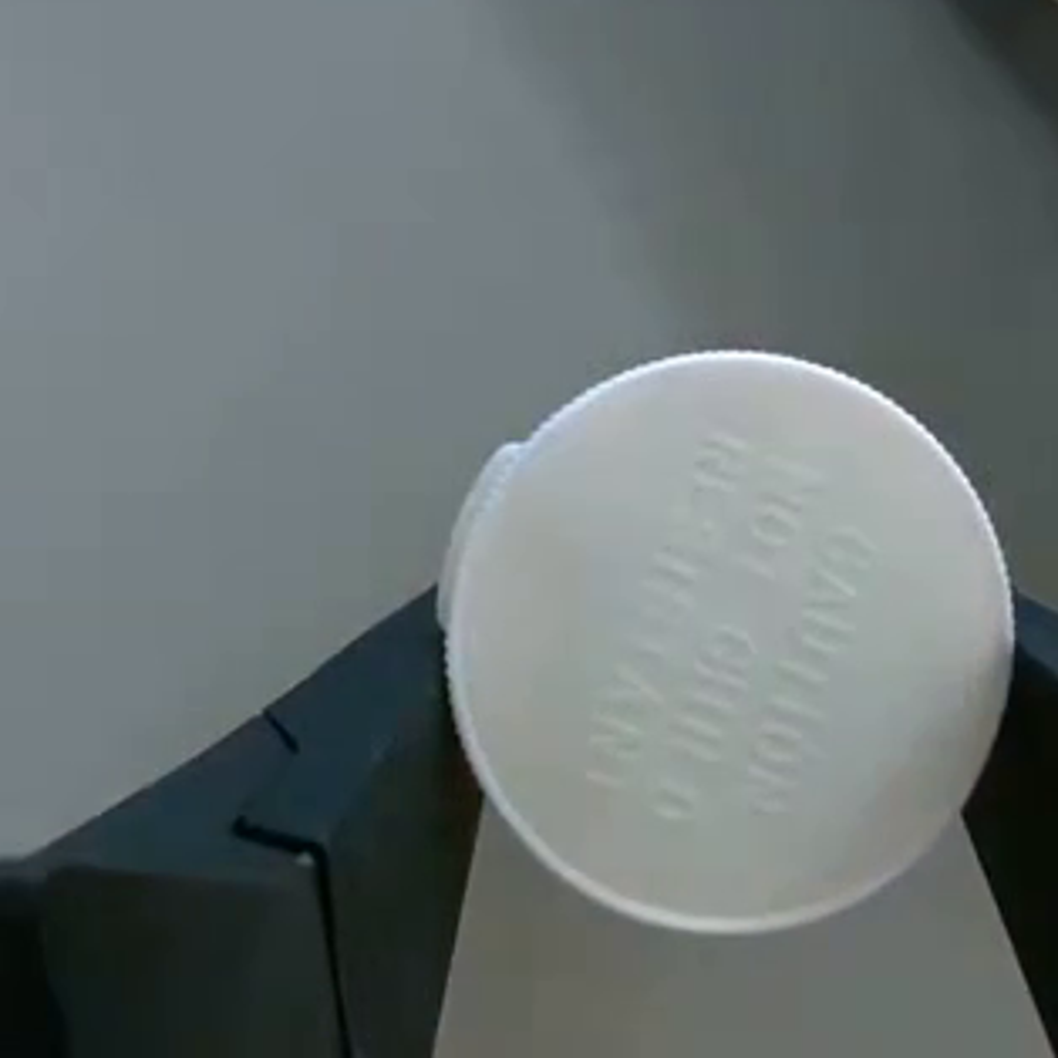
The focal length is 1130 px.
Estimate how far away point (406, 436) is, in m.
0.150
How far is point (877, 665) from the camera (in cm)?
7.9
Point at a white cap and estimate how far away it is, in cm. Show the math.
Location: (726, 608)
Opposite edges: (692, 355), (768, 929)
Apparent size = √((768 − 692)² + (929 − 355)²) = 579 px
Actual size ≈ 4.0 cm
Depth = focal length × actual size ÷ apparent size = 1130 × 4.0 ÷ 579 = 7.8 cm
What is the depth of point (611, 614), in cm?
7.8
